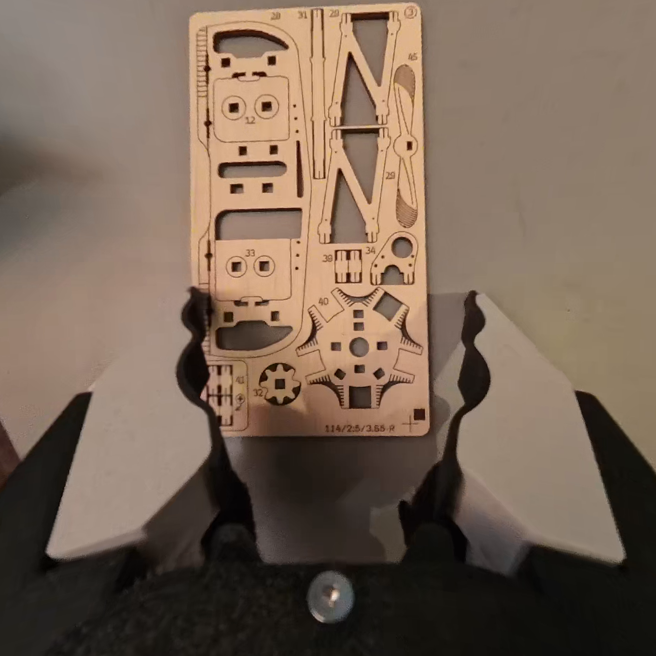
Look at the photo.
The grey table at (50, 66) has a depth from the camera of 16.2 cm.
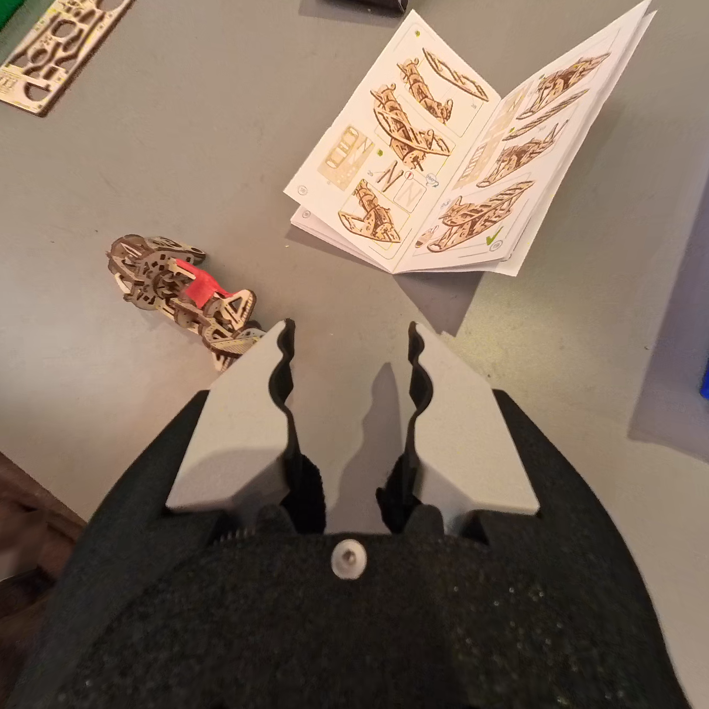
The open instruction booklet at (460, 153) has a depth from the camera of 22.1 cm.
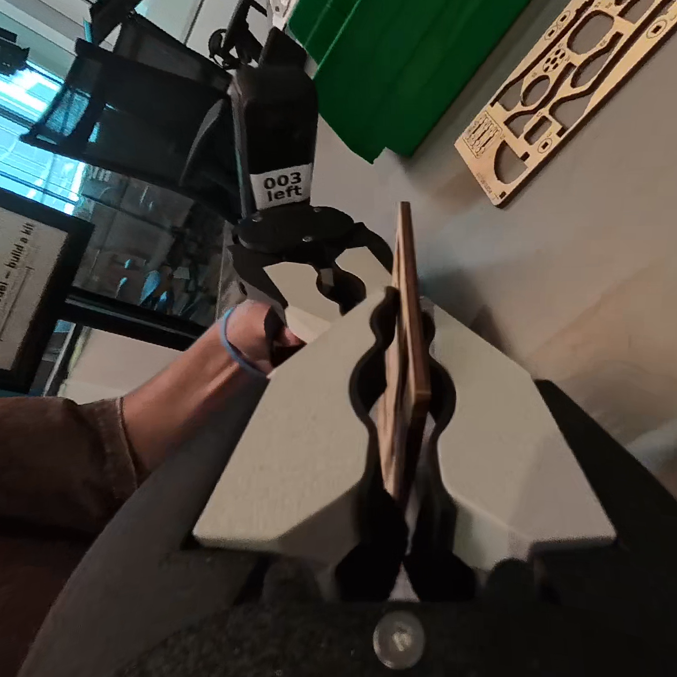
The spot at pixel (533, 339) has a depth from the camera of 20.7 cm.
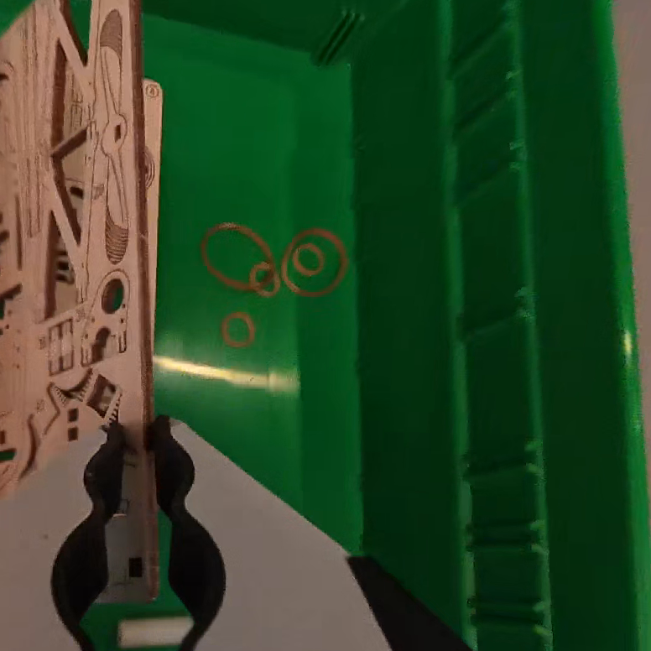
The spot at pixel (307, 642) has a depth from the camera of 7.8 cm.
